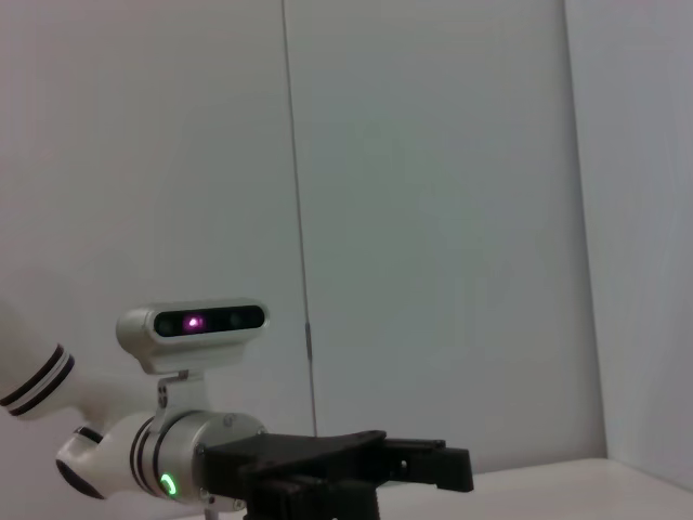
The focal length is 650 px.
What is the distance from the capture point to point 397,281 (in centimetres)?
81.2

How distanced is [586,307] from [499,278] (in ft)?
0.427

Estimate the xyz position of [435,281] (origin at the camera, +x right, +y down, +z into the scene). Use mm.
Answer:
(103, 25, 824)

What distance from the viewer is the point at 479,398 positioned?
0.847m

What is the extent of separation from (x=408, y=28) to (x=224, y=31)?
0.219 metres

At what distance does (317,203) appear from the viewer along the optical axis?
78.0cm

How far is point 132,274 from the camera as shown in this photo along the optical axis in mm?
735

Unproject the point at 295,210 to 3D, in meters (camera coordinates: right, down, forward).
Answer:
(-0.069, -0.060, 0.773)

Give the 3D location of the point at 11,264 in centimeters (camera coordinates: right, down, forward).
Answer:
(-36.4, 0.3, 70.4)

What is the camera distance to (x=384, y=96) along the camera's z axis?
788 millimetres

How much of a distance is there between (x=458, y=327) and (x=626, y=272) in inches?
8.22

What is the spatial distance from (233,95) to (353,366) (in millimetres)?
349

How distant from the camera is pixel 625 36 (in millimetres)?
748

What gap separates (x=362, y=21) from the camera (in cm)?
76.7

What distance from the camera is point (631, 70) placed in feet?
2.432

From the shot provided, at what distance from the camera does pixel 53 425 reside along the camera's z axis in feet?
2.359

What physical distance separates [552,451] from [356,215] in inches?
16.22

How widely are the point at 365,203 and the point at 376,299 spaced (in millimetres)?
119
